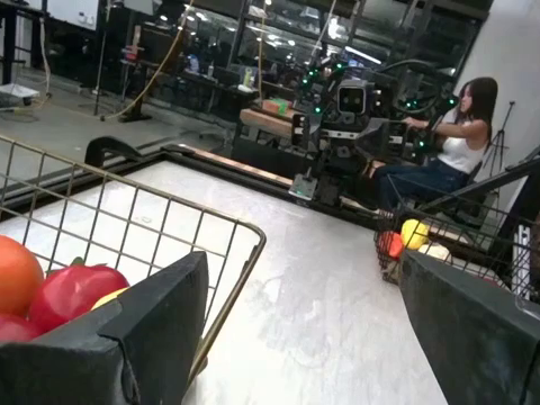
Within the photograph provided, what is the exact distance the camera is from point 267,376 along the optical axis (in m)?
0.31

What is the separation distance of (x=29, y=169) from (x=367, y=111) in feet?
8.66

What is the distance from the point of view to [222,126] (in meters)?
4.89

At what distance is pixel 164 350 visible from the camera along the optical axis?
0.07m

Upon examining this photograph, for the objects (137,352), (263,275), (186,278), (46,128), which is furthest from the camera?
(46,128)

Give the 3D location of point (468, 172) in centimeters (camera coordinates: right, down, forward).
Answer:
(134.2, -20.1, 244.6)

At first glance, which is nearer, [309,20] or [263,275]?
[263,275]

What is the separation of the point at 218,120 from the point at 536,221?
4.50m

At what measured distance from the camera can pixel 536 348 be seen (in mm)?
58

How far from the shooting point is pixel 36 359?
3.8 cm

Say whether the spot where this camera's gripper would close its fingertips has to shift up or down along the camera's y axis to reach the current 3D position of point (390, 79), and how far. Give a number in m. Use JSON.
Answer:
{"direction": "up", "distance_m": 0.225}

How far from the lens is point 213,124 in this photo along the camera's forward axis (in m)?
4.89

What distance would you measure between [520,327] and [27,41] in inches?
231.07

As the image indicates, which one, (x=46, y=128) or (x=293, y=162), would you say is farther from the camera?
(x=46, y=128)

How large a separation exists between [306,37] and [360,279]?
15.161 feet

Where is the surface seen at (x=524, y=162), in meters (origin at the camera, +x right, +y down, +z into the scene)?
(0.471, -0.074, 0.667)

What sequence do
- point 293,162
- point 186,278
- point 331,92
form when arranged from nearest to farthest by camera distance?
point 186,278
point 331,92
point 293,162

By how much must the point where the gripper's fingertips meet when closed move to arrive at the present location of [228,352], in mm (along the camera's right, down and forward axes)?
(-46, 112, 210)

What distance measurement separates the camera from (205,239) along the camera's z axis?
1.664 ft

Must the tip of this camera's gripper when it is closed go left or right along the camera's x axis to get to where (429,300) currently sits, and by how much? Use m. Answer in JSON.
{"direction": "right", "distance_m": 0.029}

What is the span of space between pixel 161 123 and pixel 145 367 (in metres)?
5.14

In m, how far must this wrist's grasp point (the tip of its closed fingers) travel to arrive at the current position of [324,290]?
0.37

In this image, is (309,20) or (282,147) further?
(309,20)

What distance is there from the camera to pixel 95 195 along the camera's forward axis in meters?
0.54

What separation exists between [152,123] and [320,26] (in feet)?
8.06

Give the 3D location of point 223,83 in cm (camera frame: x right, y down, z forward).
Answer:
(-53.4, -136.0, 418.3)

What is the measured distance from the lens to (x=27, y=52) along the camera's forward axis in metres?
4.59
